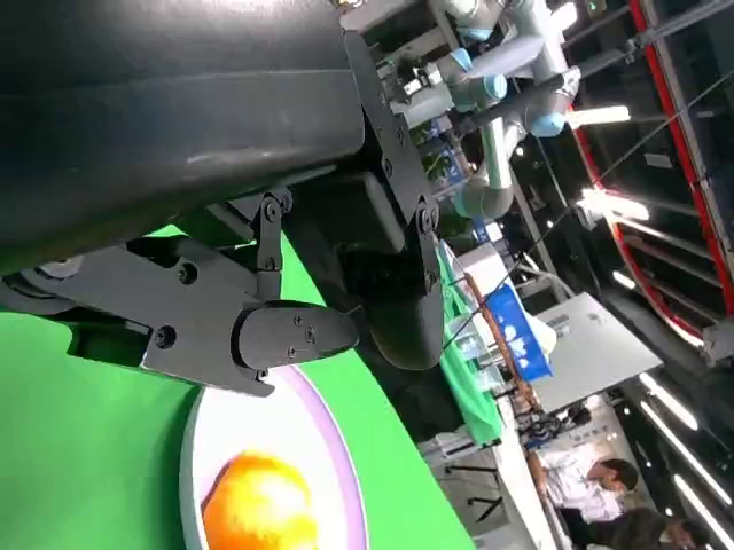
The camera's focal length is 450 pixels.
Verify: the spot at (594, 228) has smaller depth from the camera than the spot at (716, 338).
Nope
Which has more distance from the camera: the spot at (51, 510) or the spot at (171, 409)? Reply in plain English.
Of the spot at (171, 409) and the spot at (51, 510), the camera is farther from the spot at (171, 409).
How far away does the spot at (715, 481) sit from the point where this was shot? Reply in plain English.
From the lens, the spot at (715, 481) is about 4.39 m away.
